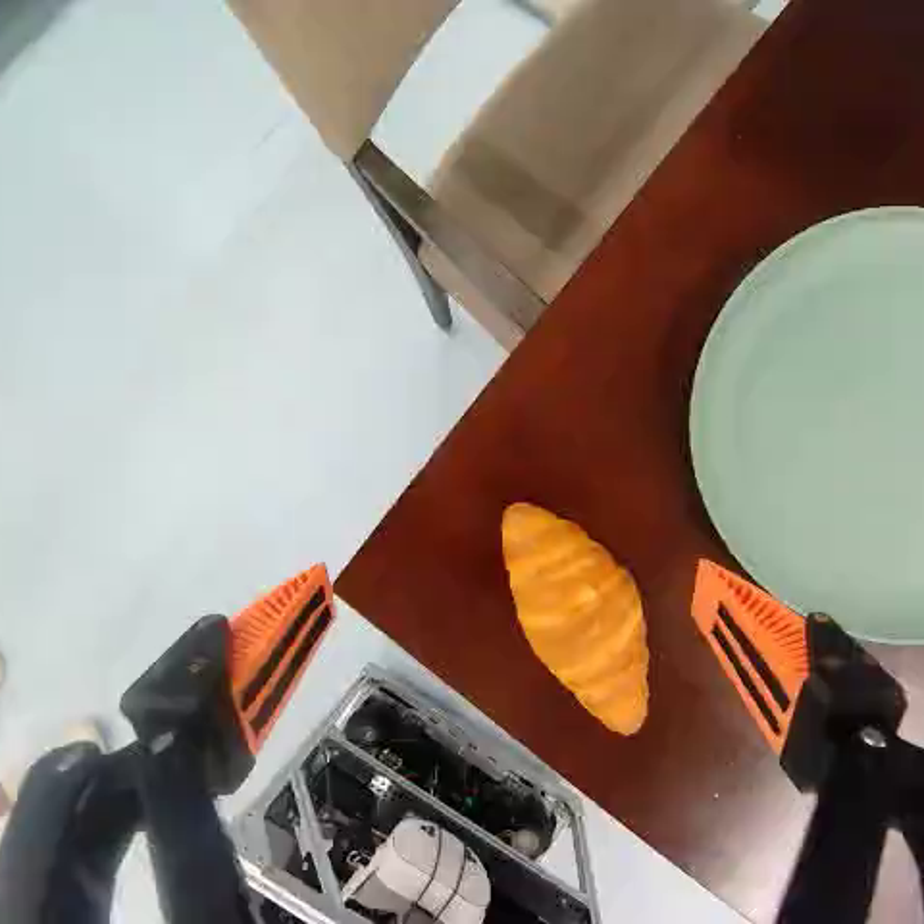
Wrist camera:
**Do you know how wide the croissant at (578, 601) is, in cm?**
approx. 6.4 cm

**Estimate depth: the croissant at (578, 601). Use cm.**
approx. 24.5 cm

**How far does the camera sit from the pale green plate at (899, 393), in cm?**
approx. 27.7 cm

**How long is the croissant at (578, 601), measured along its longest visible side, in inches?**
approx. 4.7 in

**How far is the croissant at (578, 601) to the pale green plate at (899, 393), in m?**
approx. 0.235 m

